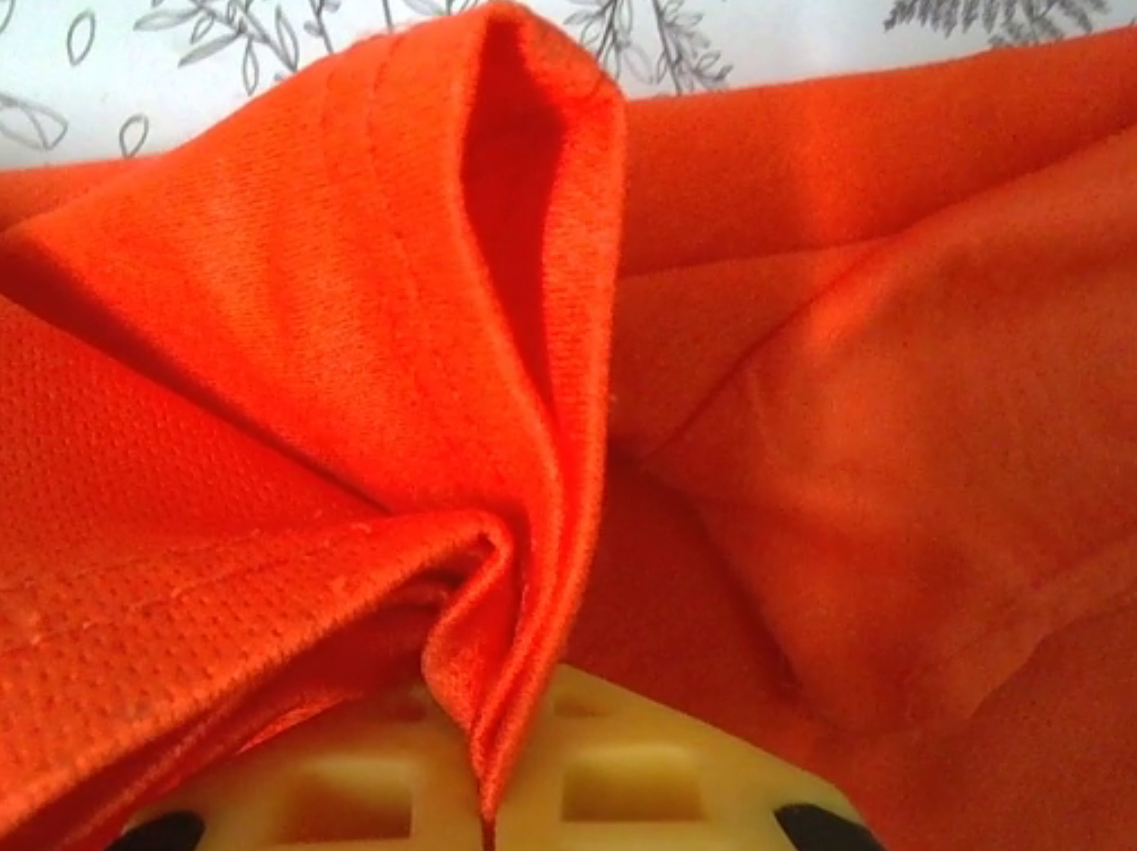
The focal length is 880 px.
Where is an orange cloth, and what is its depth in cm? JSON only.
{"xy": [210, 437], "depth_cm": 8.7}
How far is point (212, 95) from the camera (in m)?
0.132
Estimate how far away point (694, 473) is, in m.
0.128
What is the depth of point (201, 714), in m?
0.060
